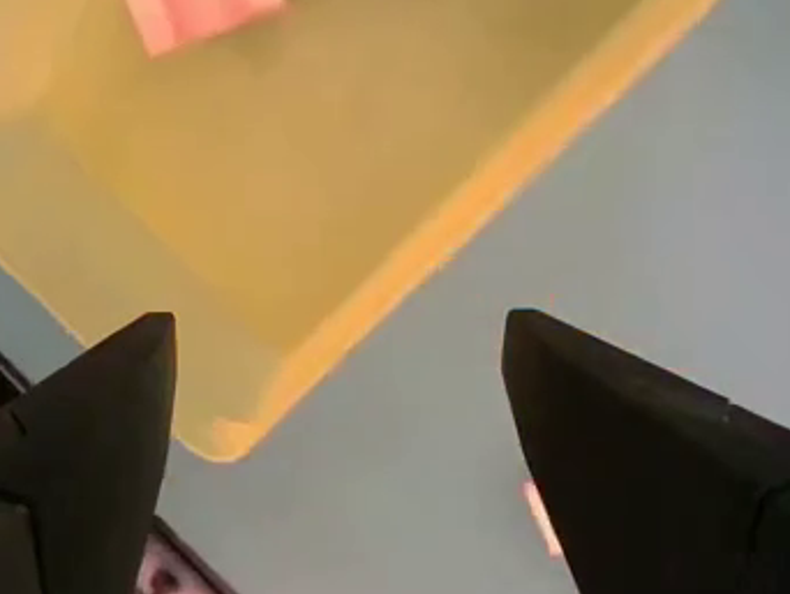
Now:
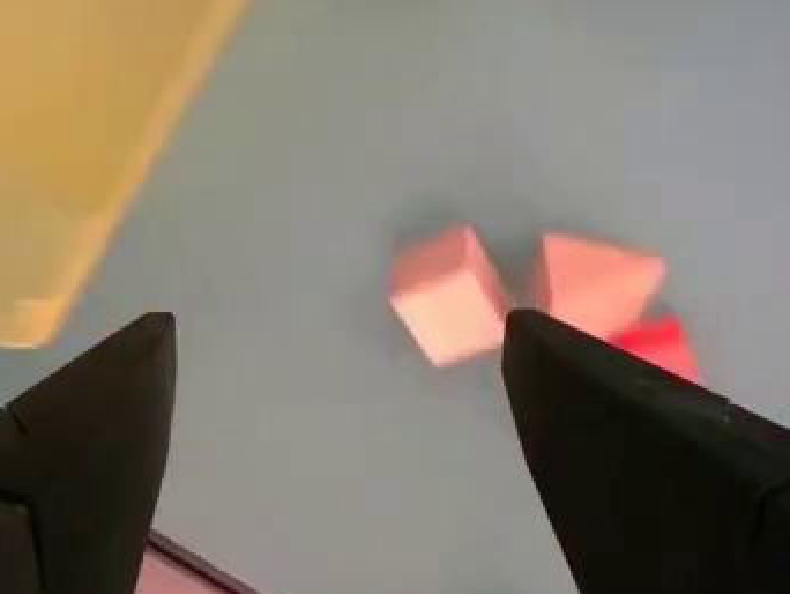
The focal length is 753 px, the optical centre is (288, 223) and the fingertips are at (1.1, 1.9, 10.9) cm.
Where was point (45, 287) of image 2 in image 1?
[241, 412]
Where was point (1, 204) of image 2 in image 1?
[215, 331]
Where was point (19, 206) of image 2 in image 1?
[229, 336]
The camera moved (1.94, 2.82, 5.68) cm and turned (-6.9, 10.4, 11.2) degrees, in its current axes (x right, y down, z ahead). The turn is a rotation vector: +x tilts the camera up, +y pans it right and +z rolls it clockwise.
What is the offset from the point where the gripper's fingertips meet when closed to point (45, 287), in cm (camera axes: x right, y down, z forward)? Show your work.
Match in image 1: (241, 412)
Lens distortion: small
With the camera's turn undone = (241, 412) rotated by (6.9, -10.4, -11.2) degrees = (134, 340)
Disparity in x = 134 - 45 = 89 px
Pixels from centre = 134 - 288 = -154 px
Depth = (focal length * move right - pixels from centre * move ahead) / disparity = (753 * 1.94 - (-154) * 5.68) / 89 = (1460.82 - (-874.72)) / 89 = 2335.54 / 89 = 26.2 cm
Right of the camera = (x - centre x) * depth / focal length = (45 - 288) * 26.2 / 753 = -8.5 cm
Down from the camera = (y - centre y) * depth / focal length = (287 - 223) * 26.2 / 753 = 2.2 cm
From the fingertips = (right, down, depth) - fingertips = (-8.5, 2.2, 26.2) - (1.1, 1.9, 10.9) = (-9.6, 0.3, 15.3) cm
Between the fingers? no
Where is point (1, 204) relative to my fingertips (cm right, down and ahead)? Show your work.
Match in image 1: (215, 331)
Lens distortion: small
With the camera's turn undone = (215, 331) rotated by (6.9, -10.4, -11.2) degrees = (90, 268)
Disparity in x = 90 - 1 = 89 px
Pixels from centre = 90 - 288 = -198 px
Depth = (focal length * move right - pixels from centre * move ahead) / disparity = (753 * 1.94 - (-198) * 5.68) / 89 = (1460.82 - (-1124.64)) / 89 = 2585.46 / 89 = 29.1 cm
Right of the camera = (x - centre x) * depth / focal length = (1 - 288) * 29.1 / 753 = -11.1 cm
Down from the camera = (y - centre y) * depth / focal length = (204 - 223) * 29.1 / 753 = -0.7 cm
From the fingertips = (right, down, depth) - fingertips = (-11.1, -0.7, 29.1) - (1.1, 1.9, 10.9) = (-12.2, -2.6, 18.2) cm
Between the fingers? no
